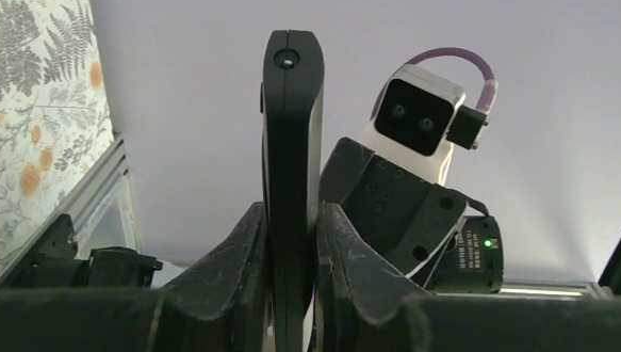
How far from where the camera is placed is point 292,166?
0.317ft

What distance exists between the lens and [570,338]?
1.27 inches

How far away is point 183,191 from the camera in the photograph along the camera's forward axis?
0.862m

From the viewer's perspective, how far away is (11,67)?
0.490 metres

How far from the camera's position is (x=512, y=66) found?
2.322 ft

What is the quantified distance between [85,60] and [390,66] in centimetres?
46.0

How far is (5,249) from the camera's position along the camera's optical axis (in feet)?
1.662

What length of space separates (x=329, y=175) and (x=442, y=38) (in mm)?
526

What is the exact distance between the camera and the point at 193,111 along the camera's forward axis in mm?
773

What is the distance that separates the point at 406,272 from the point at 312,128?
15.1cm

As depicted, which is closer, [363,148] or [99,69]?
[363,148]

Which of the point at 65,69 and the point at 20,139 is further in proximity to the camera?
the point at 65,69

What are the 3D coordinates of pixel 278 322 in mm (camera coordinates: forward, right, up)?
(120, -8, -38)

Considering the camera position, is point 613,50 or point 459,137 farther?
point 613,50

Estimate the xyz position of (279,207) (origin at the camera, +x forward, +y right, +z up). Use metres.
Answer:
(0.102, -0.007, -0.007)

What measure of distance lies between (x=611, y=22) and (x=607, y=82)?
95 mm

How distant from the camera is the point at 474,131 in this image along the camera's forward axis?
256 millimetres

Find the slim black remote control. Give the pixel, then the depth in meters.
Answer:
(293,138), 0.093 meters
